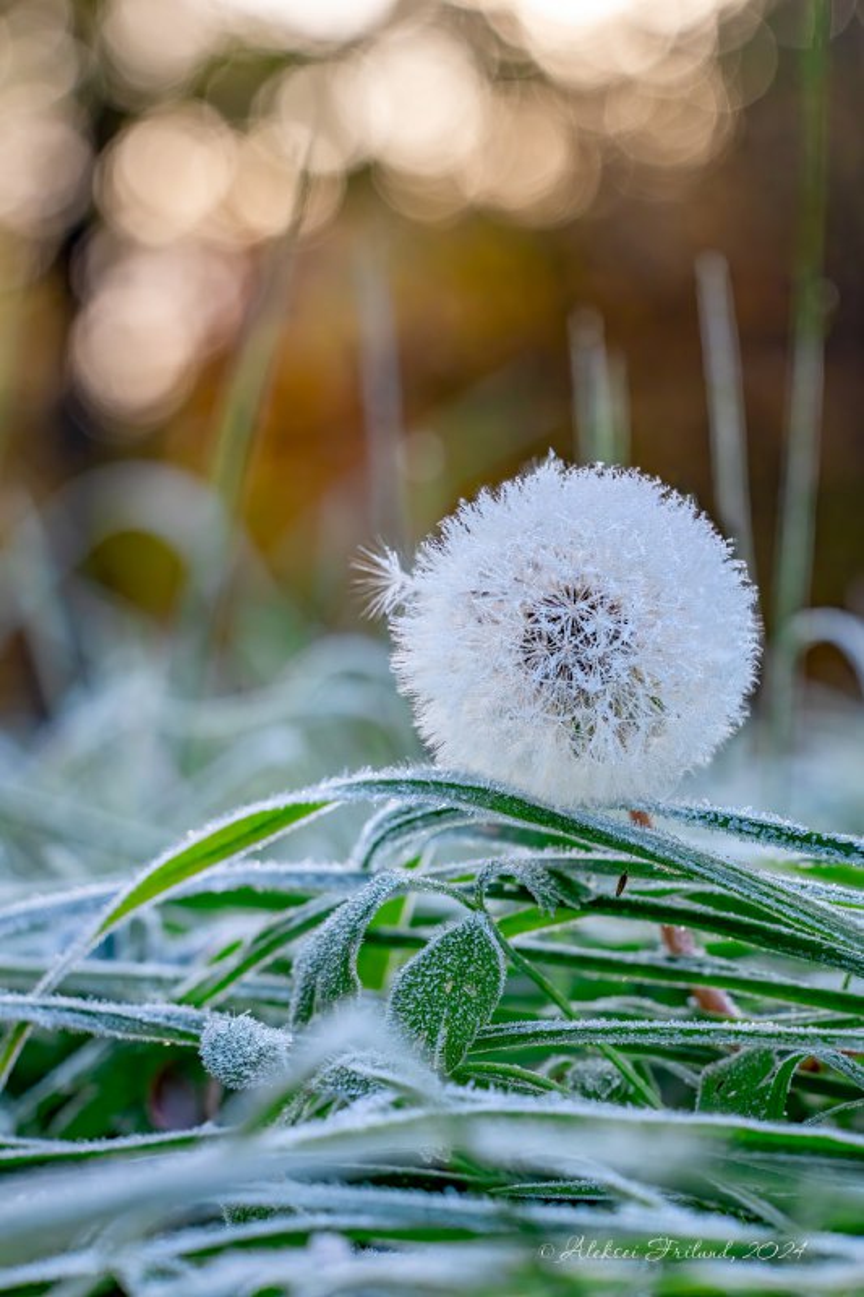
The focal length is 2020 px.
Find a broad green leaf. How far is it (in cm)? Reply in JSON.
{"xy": [449, 991], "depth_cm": 20.5}
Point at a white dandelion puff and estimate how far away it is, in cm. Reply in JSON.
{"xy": [574, 636], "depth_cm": 20.7}
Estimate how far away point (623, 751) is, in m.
0.201
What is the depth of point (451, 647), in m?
0.208
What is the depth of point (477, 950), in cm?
20.6
